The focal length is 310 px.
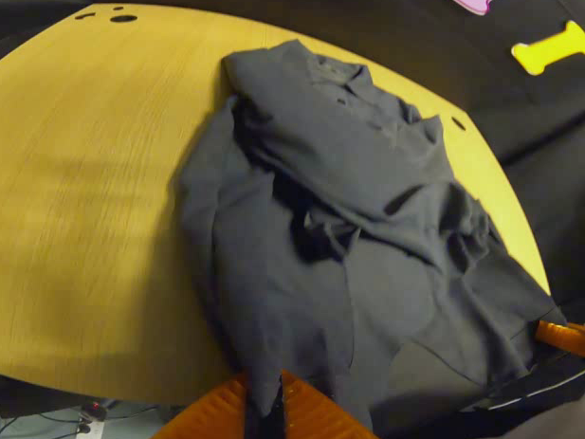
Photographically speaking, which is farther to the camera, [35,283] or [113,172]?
[113,172]

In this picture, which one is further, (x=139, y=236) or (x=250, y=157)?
(x=250, y=157)

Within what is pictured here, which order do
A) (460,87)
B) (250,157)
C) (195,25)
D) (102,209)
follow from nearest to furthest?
(102,209)
(250,157)
(195,25)
(460,87)

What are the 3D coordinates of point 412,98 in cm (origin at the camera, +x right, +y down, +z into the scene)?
(28.9, -33.0, 63.3)

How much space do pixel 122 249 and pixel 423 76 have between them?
0.776 meters

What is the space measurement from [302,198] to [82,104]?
283 mm

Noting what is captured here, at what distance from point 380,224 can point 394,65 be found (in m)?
0.621

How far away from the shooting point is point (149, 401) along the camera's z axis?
0.151m

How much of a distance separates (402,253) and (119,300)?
0.253 m

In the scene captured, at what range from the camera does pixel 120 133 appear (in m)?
0.265

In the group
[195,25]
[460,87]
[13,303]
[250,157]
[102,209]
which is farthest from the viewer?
[460,87]

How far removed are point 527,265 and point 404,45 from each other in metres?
0.625

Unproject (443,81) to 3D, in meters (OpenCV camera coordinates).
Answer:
(0.382, -0.399, 0.624)

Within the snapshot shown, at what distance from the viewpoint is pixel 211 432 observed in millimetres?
74

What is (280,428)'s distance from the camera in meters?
0.081

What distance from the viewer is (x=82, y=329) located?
16.1cm

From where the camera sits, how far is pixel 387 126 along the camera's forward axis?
42.8 centimetres

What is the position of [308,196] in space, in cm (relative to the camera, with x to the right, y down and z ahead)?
(1.4, -2.2, 25.8)

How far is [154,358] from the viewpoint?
0.561 ft

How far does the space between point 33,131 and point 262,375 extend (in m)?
0.339

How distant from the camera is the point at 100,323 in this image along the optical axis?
0.554 feet

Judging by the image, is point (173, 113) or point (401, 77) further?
point (401, 77)

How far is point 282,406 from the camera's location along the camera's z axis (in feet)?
0.319
